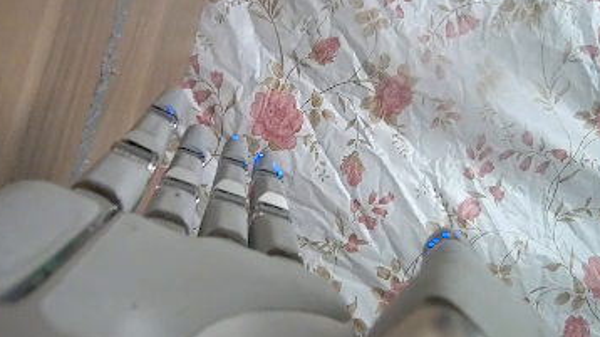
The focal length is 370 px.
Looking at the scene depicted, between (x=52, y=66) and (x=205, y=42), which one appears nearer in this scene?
(x=52, y=66)

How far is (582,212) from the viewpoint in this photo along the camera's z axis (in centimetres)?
62.3

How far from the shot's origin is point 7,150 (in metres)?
0.175

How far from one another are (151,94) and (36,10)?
0.742 ft

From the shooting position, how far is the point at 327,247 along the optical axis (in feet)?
1.820

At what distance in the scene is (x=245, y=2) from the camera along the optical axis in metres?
0.538

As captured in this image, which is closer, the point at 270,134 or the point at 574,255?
the point at 270,134

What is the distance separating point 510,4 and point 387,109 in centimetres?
23.9

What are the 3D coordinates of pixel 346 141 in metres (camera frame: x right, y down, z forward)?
(0.067, -0.038, 0.561)

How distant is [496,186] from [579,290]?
19.0 centimetres

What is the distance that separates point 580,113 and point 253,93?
20.24 inches

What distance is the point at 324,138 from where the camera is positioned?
55.7 centimetres

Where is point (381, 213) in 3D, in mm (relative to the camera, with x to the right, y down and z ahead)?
(117, 60, 563)

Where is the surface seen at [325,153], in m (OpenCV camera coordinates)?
(0.037, -0.022, 0.556)

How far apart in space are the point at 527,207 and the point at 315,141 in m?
0.345

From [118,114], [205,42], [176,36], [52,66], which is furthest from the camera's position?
[205,42]

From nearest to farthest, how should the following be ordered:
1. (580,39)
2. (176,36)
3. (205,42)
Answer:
(176,36) < (205,42) < (580,39)

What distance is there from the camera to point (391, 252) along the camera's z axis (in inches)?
22.30

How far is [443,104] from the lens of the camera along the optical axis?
1.882 ft

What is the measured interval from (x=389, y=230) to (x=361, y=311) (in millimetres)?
117

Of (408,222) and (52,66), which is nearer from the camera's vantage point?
(52,66)

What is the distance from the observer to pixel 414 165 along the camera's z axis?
579mm

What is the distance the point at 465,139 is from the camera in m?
0.589
